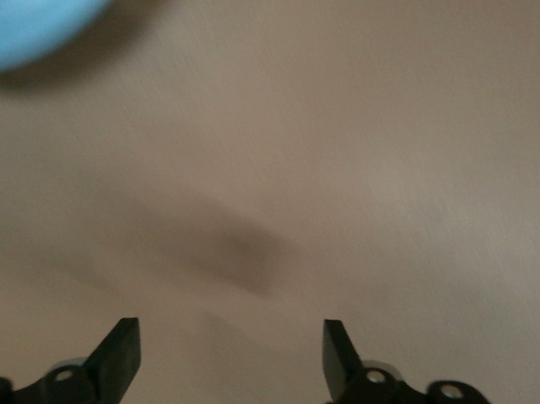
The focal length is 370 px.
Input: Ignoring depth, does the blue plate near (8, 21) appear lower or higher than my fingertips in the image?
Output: The blue plate near (8, 21) is higher in the image.
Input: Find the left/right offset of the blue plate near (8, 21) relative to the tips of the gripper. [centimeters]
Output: Roughly 10.1 centimeters left for the blue plate near (8, 21).
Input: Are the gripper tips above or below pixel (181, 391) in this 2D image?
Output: The gripper tips appear above pixel (181, 391) in the 2D image.
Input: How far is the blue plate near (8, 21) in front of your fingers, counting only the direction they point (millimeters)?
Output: 12 millimeters more.
